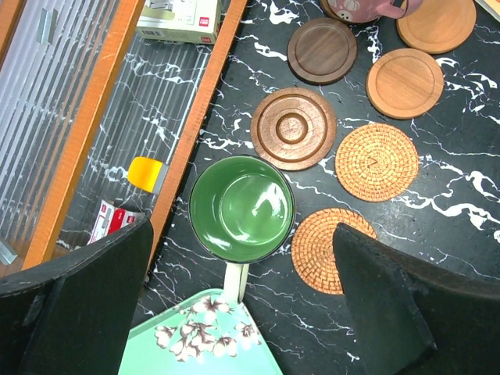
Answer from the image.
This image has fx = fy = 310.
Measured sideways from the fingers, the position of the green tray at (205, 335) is 4.8cm to the left.
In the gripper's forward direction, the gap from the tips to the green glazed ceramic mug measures 15.5cm.
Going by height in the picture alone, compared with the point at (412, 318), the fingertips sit higher.
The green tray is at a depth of 39.7cm.
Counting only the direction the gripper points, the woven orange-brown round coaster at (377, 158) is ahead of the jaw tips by 19.2cm.
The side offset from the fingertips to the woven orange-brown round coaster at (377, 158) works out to 16.5cm to the right.
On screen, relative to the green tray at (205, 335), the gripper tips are higher.
